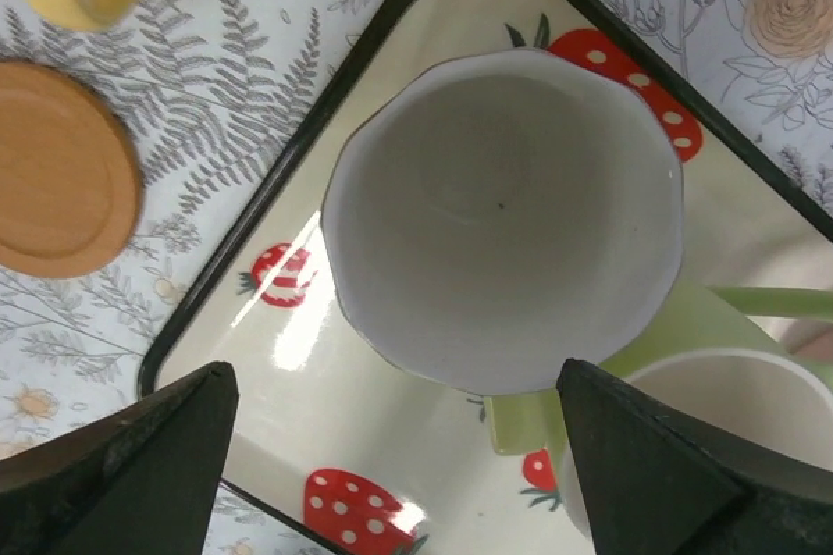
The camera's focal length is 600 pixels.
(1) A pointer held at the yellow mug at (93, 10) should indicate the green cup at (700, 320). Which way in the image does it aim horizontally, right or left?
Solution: Right.
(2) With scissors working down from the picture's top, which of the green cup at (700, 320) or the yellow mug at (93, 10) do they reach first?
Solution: The yellow mug.
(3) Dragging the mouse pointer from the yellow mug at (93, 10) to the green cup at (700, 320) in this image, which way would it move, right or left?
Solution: Right.
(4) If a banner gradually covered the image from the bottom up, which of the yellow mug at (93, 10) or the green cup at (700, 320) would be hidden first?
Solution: The green cup.
